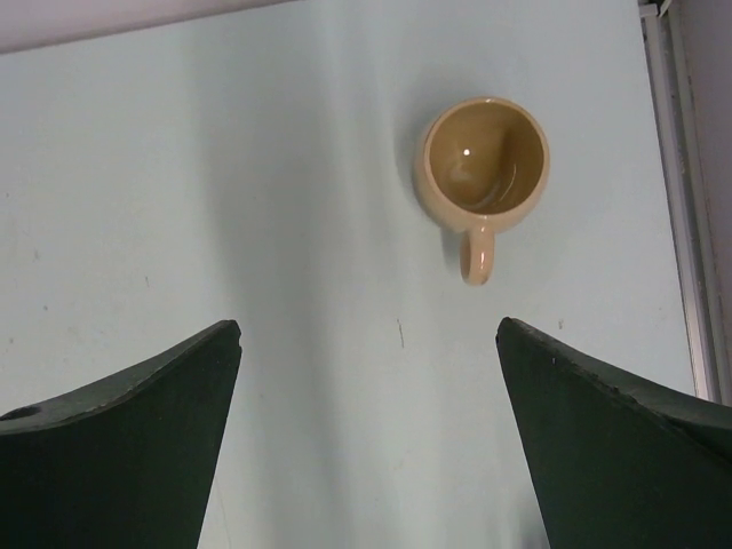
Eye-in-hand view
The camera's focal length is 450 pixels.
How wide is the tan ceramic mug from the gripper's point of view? 3.6 inches
